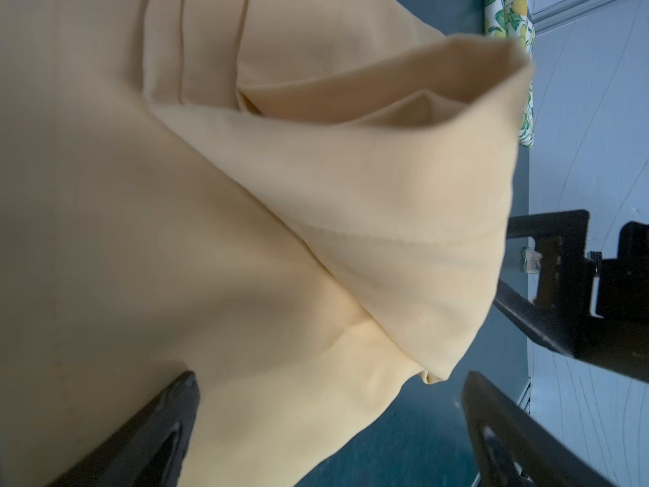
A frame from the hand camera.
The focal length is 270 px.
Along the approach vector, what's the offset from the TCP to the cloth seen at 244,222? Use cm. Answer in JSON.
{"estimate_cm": 3.8}
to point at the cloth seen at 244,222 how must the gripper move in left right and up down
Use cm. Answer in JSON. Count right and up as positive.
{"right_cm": -3.2, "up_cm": 4.3}
